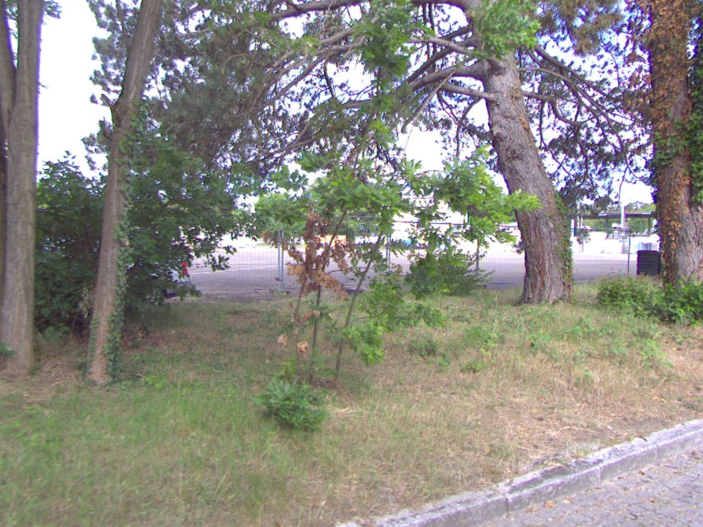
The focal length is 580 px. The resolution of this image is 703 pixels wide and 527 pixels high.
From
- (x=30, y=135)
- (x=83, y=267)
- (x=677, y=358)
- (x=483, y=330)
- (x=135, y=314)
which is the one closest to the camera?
(x=30, y=135)

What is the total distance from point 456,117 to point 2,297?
39.8ft

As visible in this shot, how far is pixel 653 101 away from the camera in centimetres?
987

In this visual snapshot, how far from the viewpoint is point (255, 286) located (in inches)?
616

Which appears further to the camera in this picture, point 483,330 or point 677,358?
point 483,330

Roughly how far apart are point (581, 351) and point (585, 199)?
1203cm

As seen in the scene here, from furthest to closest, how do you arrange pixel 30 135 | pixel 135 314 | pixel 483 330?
pixel 135 314 > pixel 483 330 > pixel 30 135

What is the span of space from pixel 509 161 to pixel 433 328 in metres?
4.83

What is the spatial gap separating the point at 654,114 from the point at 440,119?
324 inches

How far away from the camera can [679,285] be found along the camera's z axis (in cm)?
908

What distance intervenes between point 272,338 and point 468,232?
3455 millimetres

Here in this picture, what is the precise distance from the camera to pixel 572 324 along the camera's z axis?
7371 mm

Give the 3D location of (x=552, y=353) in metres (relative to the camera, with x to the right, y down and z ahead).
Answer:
(2.08, 0.90, 6.37)

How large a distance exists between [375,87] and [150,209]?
3.73m

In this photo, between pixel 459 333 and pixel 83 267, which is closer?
pixel 83 267

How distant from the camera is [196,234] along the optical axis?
7.26m

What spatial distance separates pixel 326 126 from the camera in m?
13.3

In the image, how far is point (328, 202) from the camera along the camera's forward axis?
179 inches

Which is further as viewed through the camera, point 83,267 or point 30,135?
point 83,267

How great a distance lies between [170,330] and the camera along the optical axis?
7677 millimetres

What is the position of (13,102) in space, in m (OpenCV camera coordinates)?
(-2.85, -1.31, 4.63)

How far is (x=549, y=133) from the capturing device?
50.8 ft

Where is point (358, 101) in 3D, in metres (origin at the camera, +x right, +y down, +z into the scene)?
(0.04, -1.14, 4.24)
